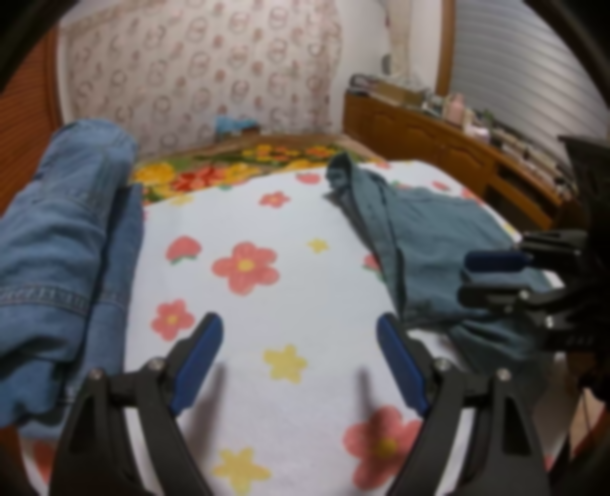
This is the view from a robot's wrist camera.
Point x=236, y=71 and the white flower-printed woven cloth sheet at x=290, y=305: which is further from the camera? point x=236, y=71
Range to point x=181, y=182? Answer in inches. 32.3
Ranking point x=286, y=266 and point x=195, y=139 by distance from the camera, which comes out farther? point x=195, y=139
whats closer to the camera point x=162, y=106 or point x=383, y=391 point x=383, y=391
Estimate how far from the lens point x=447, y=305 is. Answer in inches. 5.6
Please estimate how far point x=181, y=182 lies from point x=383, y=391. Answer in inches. 37.4
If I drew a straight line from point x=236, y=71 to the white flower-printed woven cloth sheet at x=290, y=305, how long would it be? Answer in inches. 73.6
